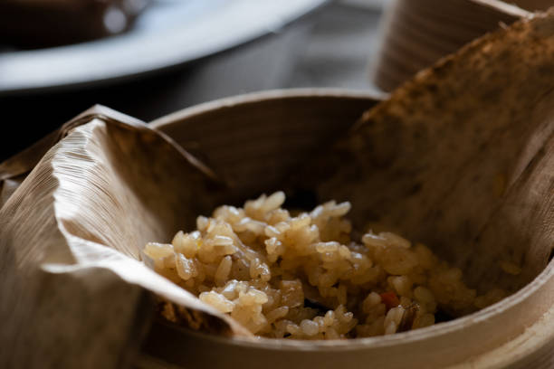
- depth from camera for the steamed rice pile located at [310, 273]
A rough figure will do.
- 26cm
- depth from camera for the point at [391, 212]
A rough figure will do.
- 31cm
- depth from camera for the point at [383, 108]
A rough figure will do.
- 31cm
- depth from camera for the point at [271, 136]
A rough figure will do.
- 32cm
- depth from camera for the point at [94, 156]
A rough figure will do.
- 25cm
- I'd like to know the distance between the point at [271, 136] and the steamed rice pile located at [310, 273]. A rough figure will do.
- 7cm
